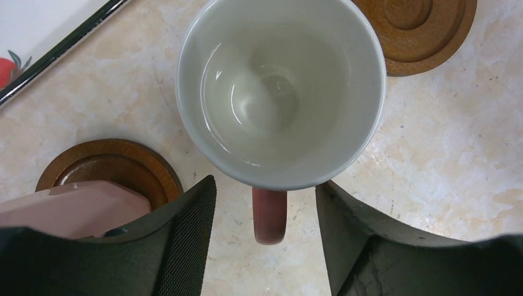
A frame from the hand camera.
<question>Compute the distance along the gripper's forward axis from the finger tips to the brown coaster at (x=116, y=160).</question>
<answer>3.9 cm.</answer>
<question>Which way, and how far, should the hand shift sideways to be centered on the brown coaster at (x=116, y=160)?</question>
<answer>Left 11.2 cm.</answer>
